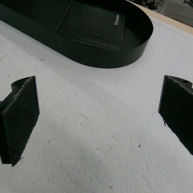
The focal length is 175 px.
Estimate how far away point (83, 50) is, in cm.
21.2
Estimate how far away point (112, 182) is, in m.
0.147
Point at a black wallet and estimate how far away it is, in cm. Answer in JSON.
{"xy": [94, 27], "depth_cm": 27.2}
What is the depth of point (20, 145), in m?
0.086
